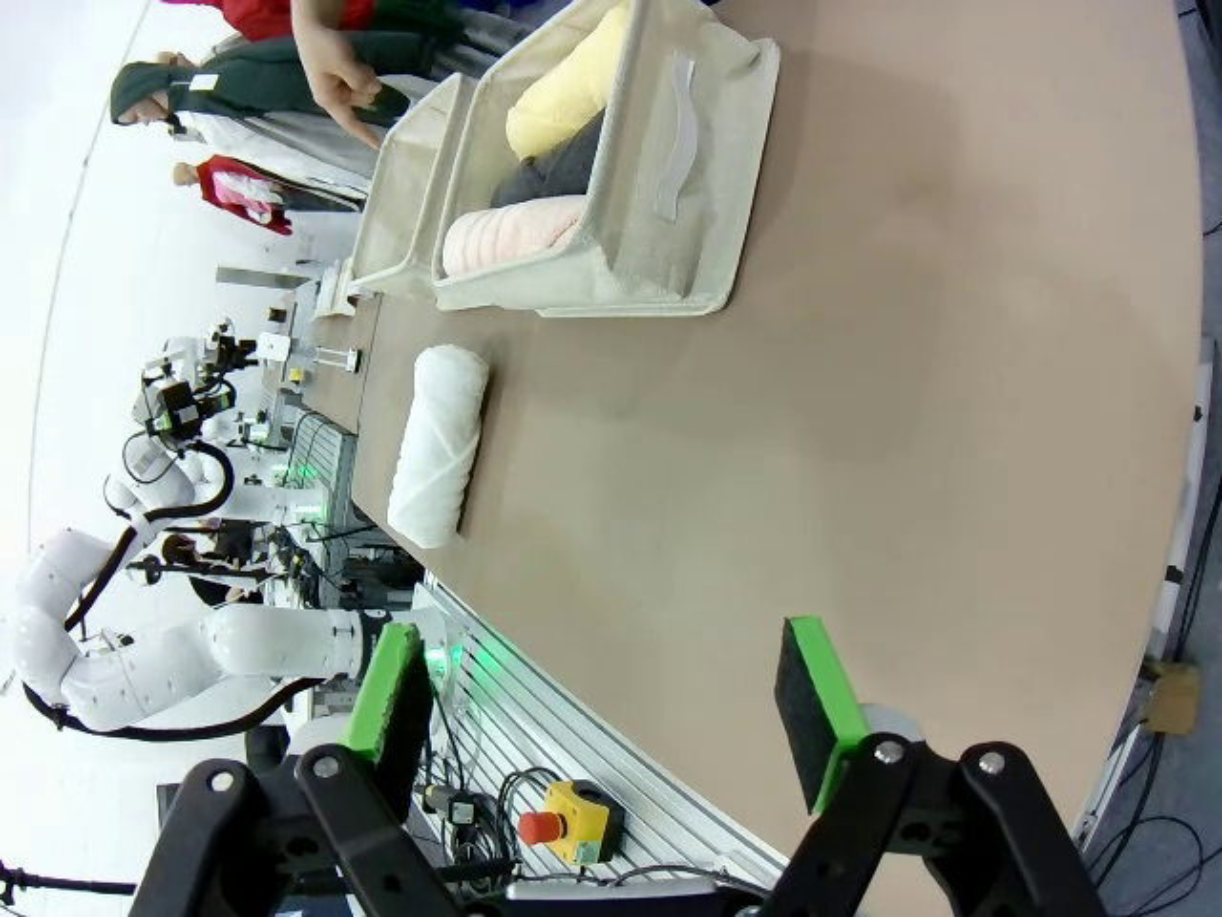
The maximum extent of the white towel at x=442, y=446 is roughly 22.2 cm.
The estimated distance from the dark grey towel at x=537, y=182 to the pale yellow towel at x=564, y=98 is 7.5 cm.
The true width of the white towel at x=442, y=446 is 8.5 cm.
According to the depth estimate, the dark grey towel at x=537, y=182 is 53.5 cm from the camera.
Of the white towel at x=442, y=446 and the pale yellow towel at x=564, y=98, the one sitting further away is the white towel.
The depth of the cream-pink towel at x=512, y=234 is 49.7 cm.
